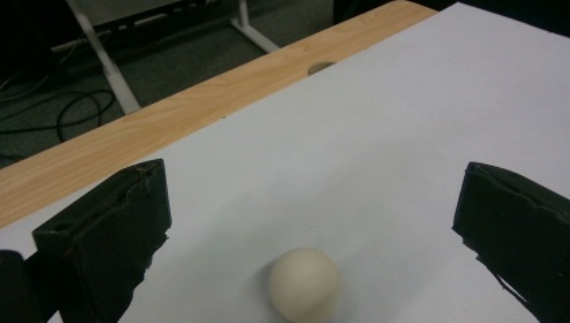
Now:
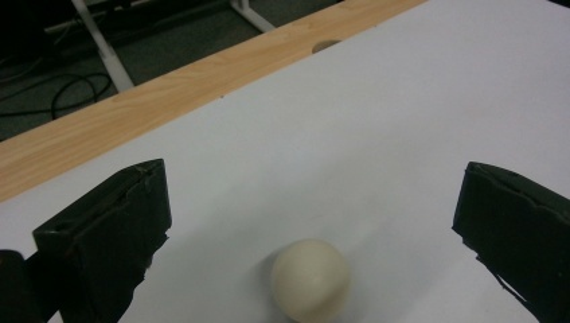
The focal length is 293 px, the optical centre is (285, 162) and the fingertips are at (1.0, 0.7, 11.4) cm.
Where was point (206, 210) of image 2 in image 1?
[207, 223]
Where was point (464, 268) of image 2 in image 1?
[457, 272]
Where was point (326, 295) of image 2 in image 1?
[318, 298]
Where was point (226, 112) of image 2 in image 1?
[228, 131]
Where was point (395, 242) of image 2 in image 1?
[388, 250]
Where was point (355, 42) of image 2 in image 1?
[349, 63]
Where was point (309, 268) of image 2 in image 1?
[303, 274]
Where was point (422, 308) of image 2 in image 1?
[414, 310]
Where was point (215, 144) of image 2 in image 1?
[218, 162]
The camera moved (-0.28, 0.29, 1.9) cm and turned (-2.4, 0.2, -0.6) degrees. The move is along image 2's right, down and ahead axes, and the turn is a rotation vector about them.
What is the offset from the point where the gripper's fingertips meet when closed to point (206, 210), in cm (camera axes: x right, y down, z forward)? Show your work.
In image 1: (207, 223)
Lens distortion: small
Without the rotation = (207, 223) rotated by (2.4, -0.2, 0.6) degrees = (206, 210)
Disparity in x = 206 - 206 = 0 px, too small to triangulate
Estimated depth ≈ 19.3 cm
Right of the camera = (x - centre x) × depth / focal length = (206 - 285) × 19.3 / 293 = -5.2 cm
Down from the camera = (y - centre y) × depth / focal length = (210 - 162) × 19.3 / 293 = 3.2 cm
From the fingertips = (right, down, depth) - fingertips = (-5.2, 3.2, 19.3) - (1.0, 0.7, 11.4) = (-6.2, 2.5, 7.9) cm
Is that point where the fingertips would close? no
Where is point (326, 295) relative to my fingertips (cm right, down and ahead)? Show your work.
In image 1: (318, 298)
Lens distortion: small, but the parallax is too slight for a reliable depth
Estimated depth ≈ 13.0 cm
Right of the camera = (x - centre x) × depth / focal length = (326 - 285) × 13.0 / 293 = 1.8 cm
Down from the camera = (y - centre y) × depth / focal length = (295 - 162) × 13.0 / 293 = 5.9 cm
From the fingertips = (right, down, depth) - fingertips = (1.8, 5.9, 13.0) - (1.0, 0.7, 11.4) = (0.8, 5.2, 1.6) cm
Is that point where the fingertips would close? no
